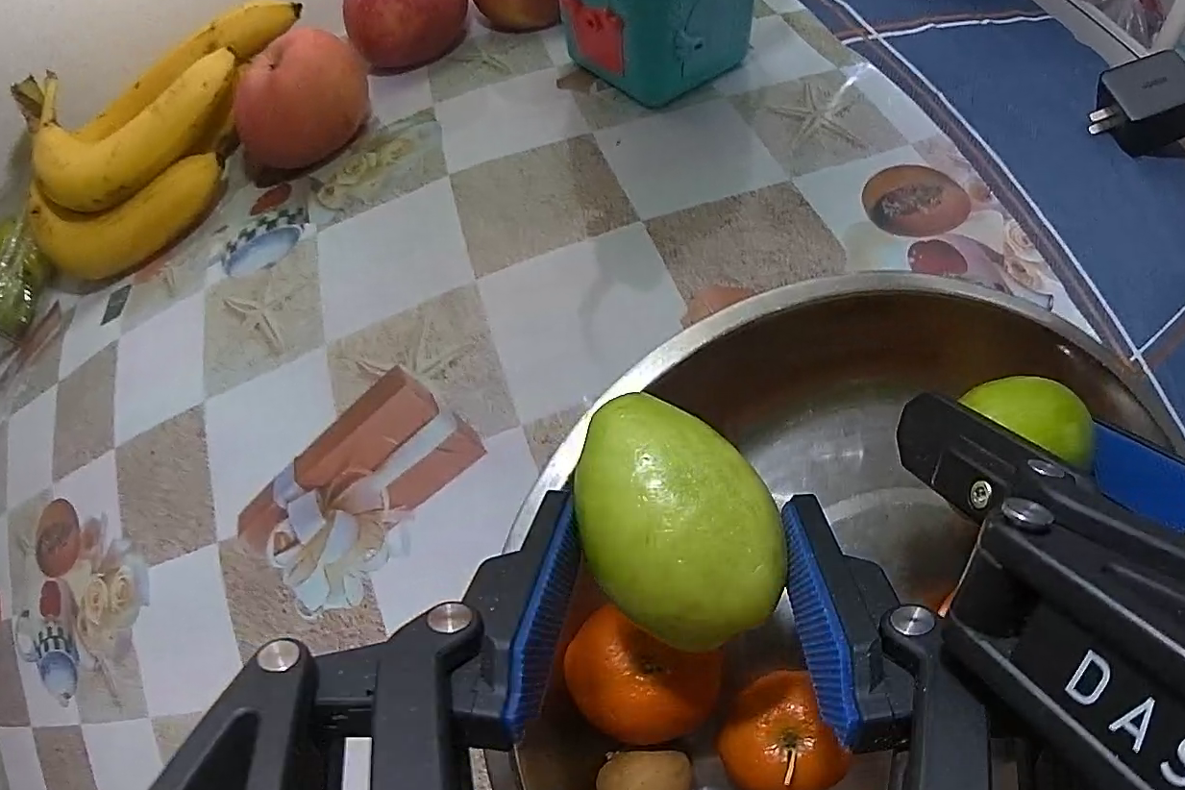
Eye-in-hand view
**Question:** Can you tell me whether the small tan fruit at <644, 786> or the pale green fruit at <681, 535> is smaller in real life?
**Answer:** the small tan fruit

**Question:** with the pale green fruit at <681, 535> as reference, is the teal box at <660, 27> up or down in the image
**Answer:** up

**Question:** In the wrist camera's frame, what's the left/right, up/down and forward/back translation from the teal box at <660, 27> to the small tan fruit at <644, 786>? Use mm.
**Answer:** left 2 mm, down 242 mm, back 96 mm

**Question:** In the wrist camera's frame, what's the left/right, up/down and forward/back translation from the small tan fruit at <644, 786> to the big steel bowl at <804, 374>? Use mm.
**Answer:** right 48 mm, up 102 mm, forward 61 mm

